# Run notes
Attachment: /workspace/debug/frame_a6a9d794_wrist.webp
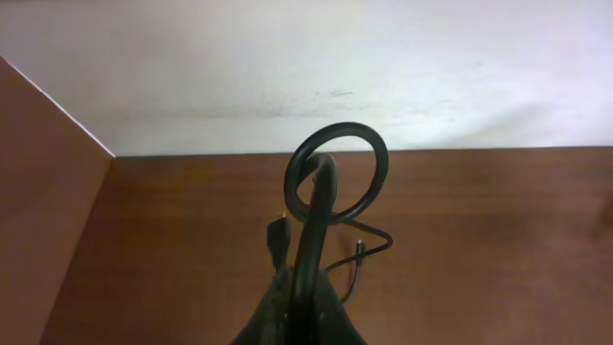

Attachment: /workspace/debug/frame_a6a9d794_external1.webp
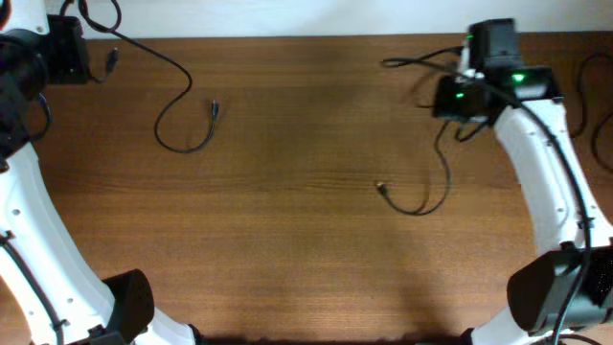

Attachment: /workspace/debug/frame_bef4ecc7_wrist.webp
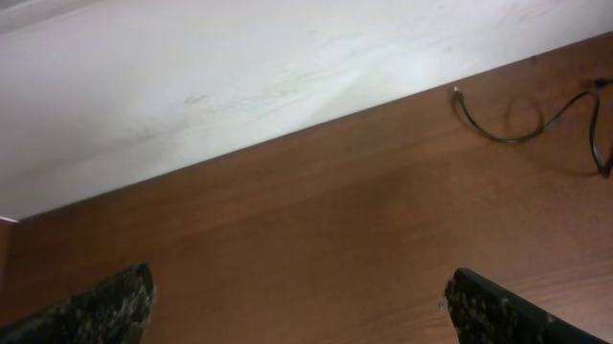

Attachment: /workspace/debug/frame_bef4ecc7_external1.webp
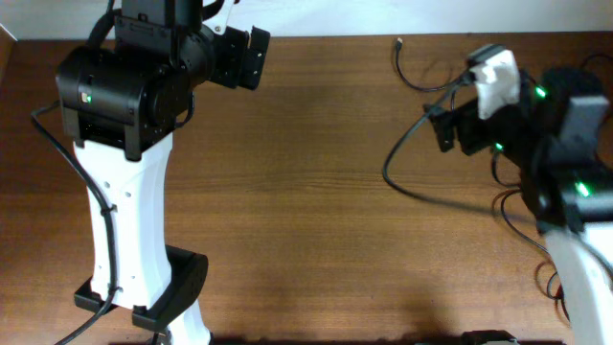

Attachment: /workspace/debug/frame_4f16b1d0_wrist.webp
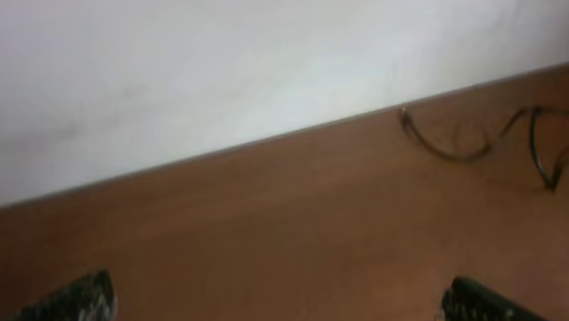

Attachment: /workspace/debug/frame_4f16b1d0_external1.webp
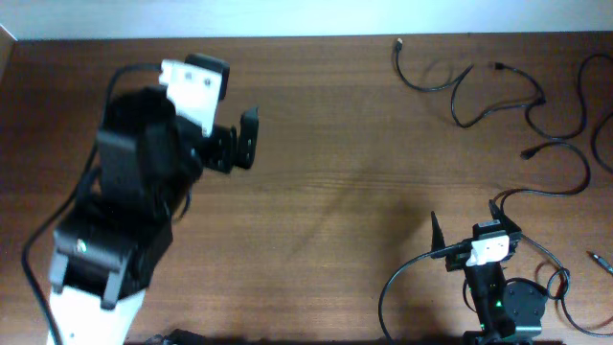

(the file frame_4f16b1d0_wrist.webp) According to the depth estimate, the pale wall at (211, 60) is 0.545 metres from the camera.
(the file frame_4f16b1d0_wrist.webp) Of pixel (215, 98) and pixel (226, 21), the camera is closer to pixel (226, 21).
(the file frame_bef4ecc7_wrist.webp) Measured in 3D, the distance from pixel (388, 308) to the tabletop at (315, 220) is 0.190 metres.
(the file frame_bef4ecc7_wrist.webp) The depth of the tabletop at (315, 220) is 0.573 metres.
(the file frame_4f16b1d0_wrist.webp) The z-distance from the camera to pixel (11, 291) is 0.529 metres.
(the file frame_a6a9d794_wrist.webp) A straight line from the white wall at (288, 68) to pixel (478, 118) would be 0.378 metres long.
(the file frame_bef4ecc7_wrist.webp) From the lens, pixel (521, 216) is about 0.513 metres away.
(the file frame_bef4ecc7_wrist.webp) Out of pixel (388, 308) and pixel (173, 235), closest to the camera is pixel (388, 308).
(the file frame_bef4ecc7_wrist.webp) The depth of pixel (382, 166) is 0.595 metres.
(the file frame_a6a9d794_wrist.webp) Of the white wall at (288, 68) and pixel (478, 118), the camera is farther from pixel (478, 118).
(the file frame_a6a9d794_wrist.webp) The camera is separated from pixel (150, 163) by 0.709 metres.
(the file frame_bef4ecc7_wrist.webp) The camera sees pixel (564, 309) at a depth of 0.447 metres.
